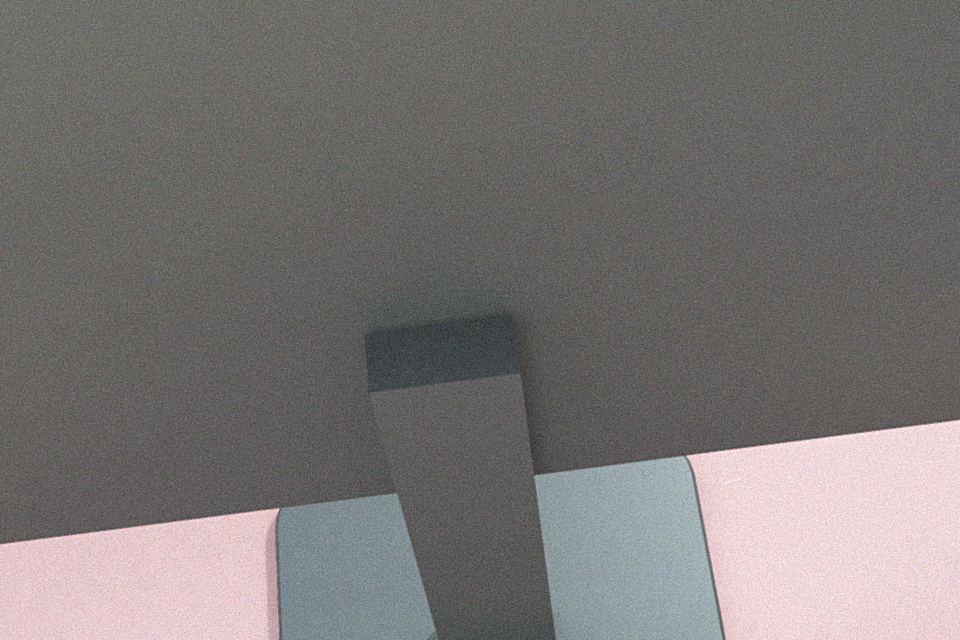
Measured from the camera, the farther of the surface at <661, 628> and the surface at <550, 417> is the surface at <661, 628>.
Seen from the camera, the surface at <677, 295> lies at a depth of 63.4 centimetres.
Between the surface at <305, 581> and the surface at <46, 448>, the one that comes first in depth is the surface at <46, 448>.
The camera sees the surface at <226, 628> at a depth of 87.9 centimetres.
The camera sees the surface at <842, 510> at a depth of 88.4 centimetres.
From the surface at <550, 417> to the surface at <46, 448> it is 20.1 centimetres.
